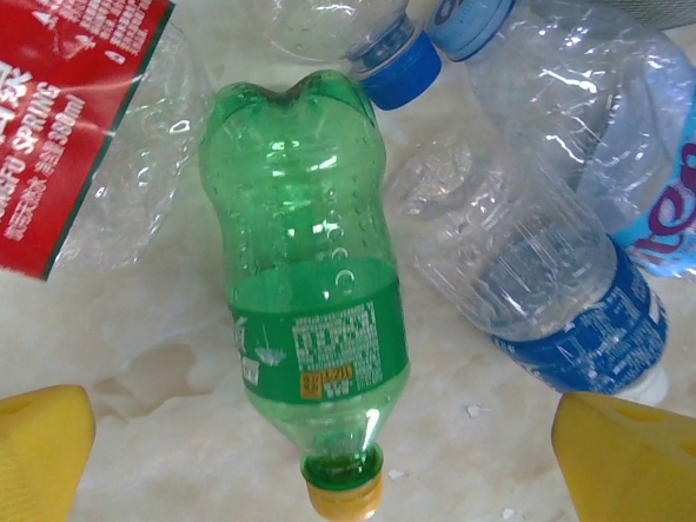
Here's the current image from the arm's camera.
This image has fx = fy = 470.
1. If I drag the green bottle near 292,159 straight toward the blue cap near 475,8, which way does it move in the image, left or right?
Right.
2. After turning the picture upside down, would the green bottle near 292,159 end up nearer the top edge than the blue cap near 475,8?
Yes.
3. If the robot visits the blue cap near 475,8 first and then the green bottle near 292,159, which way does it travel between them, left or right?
Left.
